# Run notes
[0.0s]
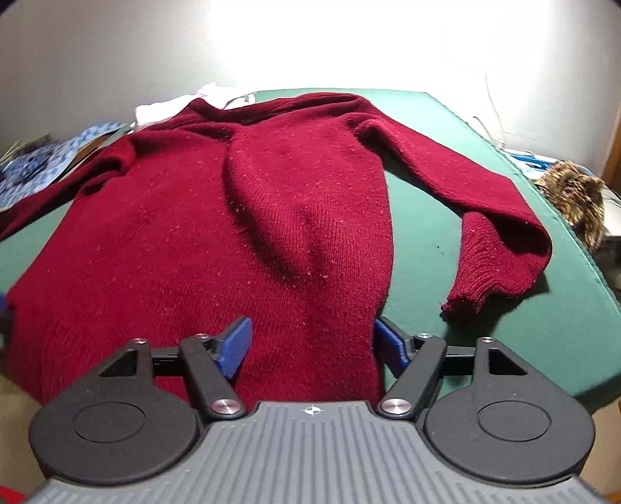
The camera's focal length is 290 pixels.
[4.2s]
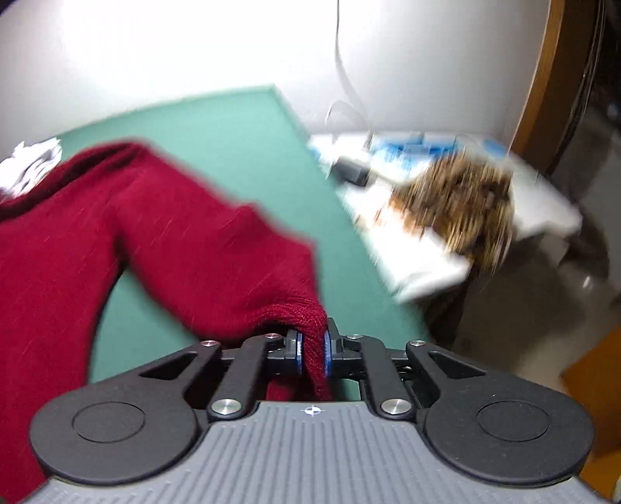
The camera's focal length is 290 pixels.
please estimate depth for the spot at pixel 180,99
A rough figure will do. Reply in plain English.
The z-distance from the camera to the spot at pixel 180,99 is 0.50 m.
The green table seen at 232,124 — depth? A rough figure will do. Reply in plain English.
From the viewpoint of this photo, the green table seen at 232,124 is 0.39 m away.
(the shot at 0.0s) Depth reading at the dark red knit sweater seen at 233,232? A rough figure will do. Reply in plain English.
Measured from the camera, the dark red knit sweater seen at 233,232 is 0.21 m away.
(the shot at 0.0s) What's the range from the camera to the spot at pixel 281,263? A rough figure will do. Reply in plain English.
The spot at pixel 281,263 appears at a camera distance of 0.19 m.
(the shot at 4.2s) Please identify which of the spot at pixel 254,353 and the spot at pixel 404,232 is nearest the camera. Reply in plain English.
Comparing the spot at pixel 254,353 and the spot at pixel 404,232, the smaller distance from the camera belongs to the spot at pixel 254,353.
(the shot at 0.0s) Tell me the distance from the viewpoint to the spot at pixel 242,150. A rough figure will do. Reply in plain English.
The spot at pixel 242,150 lies at roughly 0.30 m from the camera.
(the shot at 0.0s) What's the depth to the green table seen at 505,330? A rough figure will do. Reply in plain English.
Seen from the camera, the green table seen at 505,330 lies at a depth of 0.15 m.
